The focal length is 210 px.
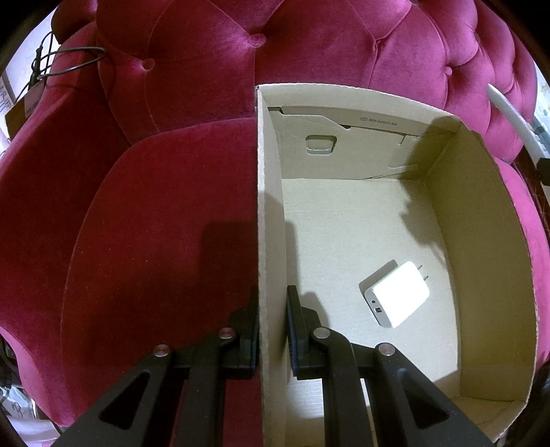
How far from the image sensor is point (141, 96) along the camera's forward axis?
25.6 cm

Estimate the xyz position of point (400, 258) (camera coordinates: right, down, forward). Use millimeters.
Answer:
(132, 22, 186)

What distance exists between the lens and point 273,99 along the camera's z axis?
0.141 meters

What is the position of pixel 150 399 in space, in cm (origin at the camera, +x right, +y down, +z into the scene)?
(-3.6, 4.9, 4.2)

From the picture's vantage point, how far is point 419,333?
0.153 meters

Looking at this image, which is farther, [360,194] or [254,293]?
[360,194]

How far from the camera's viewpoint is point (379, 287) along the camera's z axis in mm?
154

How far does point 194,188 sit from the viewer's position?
9.30 inches

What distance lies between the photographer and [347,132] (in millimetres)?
170

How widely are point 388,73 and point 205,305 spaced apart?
0.404 m

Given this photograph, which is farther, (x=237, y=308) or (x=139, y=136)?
(x=139, y=136)

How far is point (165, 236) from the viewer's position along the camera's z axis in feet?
0.681

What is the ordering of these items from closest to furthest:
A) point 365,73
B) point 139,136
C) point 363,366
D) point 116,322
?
point 363,366, point 116,322, point 365,73, point 139,136

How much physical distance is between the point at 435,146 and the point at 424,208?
0.077 m

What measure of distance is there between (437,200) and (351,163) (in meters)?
0.122

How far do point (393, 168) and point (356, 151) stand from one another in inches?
2.31

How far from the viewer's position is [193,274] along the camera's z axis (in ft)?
0.614

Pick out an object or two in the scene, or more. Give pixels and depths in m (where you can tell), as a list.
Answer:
- crimson velvet armchair [155, 241]: 0.205 m
- white USB charger [395, 296]: 0.147 m
- open cardboard box [481, 241]
